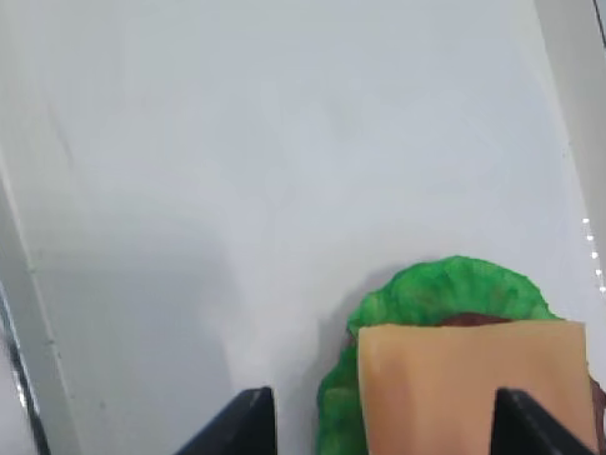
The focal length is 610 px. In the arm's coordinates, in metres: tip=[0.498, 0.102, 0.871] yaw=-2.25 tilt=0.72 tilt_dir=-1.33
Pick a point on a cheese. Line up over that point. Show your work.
Cheese: at (474, 450)
Where the gripper would land: (254, 403)
Gap right in the image: about 0.054 m
Gap up in the image: about -0.014 m
Image right, in the arm's axes = (cos(yaw), sin(yaw)) = (cos(-2.25), sin(-2.25)) = (-0.628, -0.778)
Image up, in the arm's axes = (-sin(yaw), cos(yaw)) = (0.778, -0.628)
Move = gap right * image right + gap up * image up = 0.054 * (-0.628, -0.778) + (-0.014) * (0.778, -0.628) = (-0.045, -0.033) m
Target = tip + move = (0.498, 0.102) + (-0.045, -0.033) = (0.453, 0.069) m
Distance to move = sqrt((-0.045)^2 + (-0.033)^2) = 0.056 m
Lined up before moving (within 0.02 m)? 0.056 >= 0.02, so no
